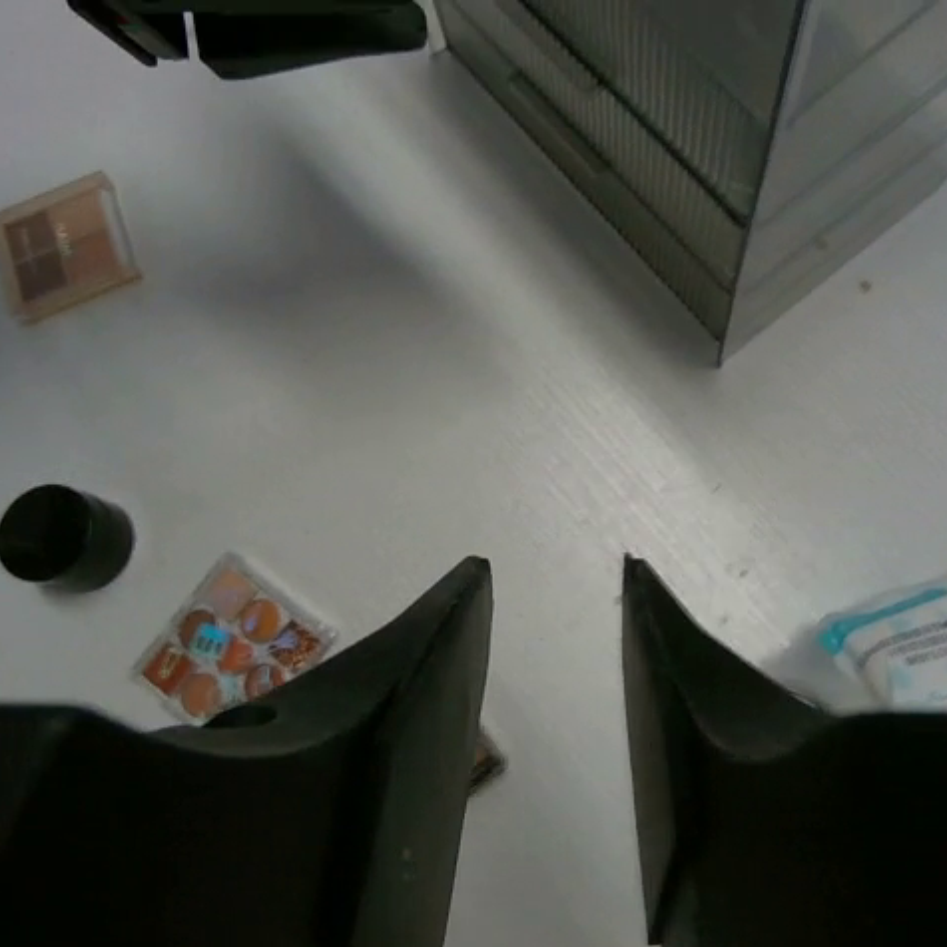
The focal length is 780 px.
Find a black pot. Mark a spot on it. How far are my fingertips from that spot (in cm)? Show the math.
Where the fingertips would meet: at (555, 577), depth ≈ 14.9 cm
Black pot: at (62, 539), depth ≈ 34.4 cm
Forward = object depth - fingertip depth = 34.4 - 14.9 = 19.5 cm
Right of the fingertips ≈ -22.8 cm
Down from the fingertips ≈ 0.5 cm
Distance = √(forward² + right² + down²) = √(19.5² + (-22.8)² + 0.5²) = 30.0 cm
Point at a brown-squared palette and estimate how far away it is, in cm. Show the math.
Pixel: (62, 250)
Edge pixels: (0, 273), (122, 223)
Apparent size = √((122 - 0)² + (273 - 223)²) = 132 px
True size ≈ 7.0 cm
Distance from the camera = focal length × true size / apparent size = 780 × 7.0 / 132 = 41.4 cm
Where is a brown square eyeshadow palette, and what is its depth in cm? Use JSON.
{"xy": [240, 638], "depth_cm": 35.6}
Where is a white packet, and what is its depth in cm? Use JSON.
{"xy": [918, 642], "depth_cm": 30.0}
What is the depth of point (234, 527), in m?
0.37
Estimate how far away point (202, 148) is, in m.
0.43
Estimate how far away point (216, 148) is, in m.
0.43
